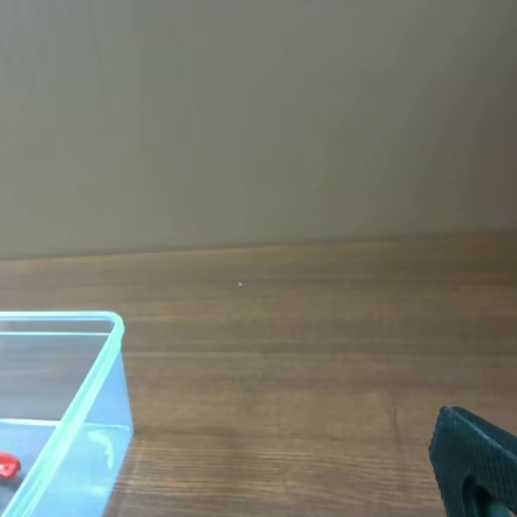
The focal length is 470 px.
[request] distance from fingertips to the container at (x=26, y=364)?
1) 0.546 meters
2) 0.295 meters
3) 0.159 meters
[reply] 2
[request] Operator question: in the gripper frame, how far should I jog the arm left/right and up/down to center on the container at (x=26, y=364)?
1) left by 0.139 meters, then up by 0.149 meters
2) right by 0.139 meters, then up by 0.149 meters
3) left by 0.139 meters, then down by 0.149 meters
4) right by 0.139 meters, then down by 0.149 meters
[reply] 3
